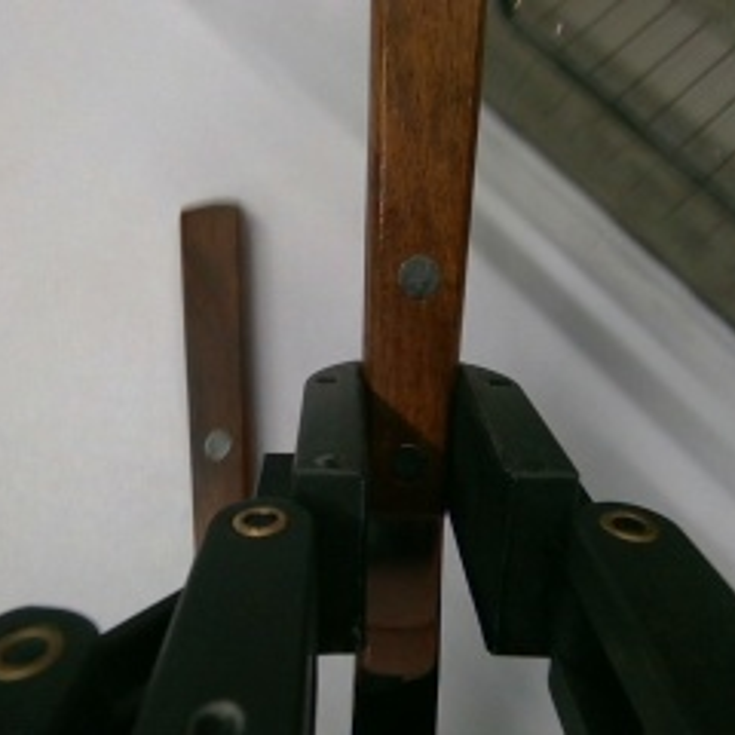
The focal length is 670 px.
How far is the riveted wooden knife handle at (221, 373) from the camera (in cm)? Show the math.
Physical span ≈ 1.4 cm
Edge pixels: (186, 375), (245, 373)
Span in pixels = √((245 - 186)² + (375 - 373)²) = 59 px
Depth = focal length · physical span / span in pixels = 670 · 1.4 / 59 = 15.9 cm
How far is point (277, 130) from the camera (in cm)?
17.7
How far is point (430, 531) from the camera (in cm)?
9.0
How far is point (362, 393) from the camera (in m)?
0.089
